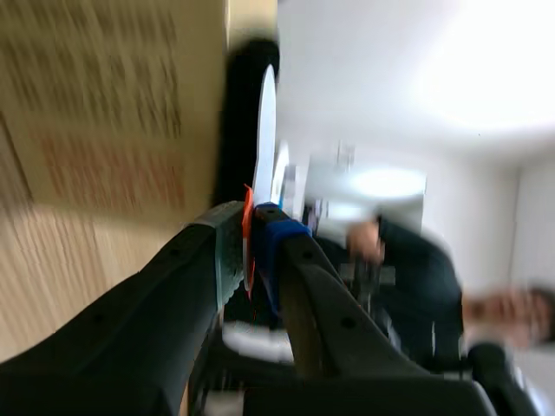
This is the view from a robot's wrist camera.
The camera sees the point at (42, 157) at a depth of 160 mm.
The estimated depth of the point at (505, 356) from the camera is 693 mm.
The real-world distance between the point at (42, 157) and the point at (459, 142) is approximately 2448 mm.
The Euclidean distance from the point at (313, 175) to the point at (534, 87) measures 1494 mm.
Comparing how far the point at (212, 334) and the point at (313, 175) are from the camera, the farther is the point at (313, 175).
